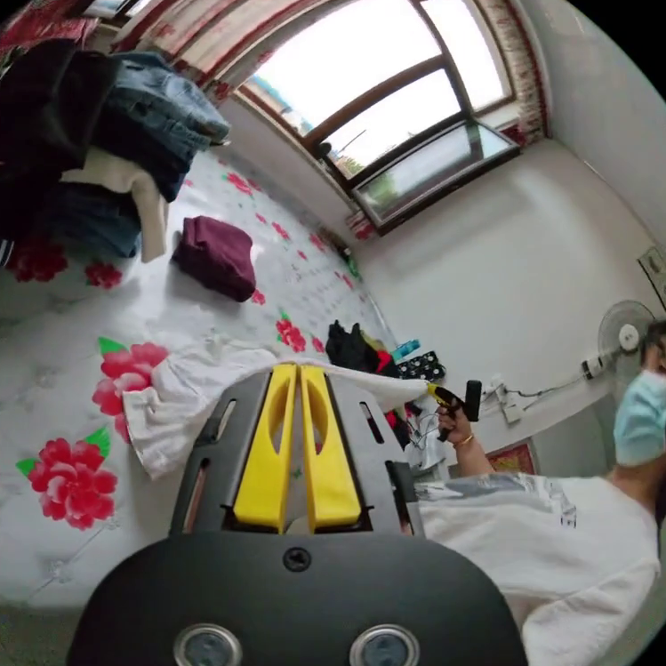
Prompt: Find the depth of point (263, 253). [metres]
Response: About 1.255 m.

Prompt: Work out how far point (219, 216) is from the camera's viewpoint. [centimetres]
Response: About 108.4 cm.

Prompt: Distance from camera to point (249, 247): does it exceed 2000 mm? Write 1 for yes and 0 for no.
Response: 0

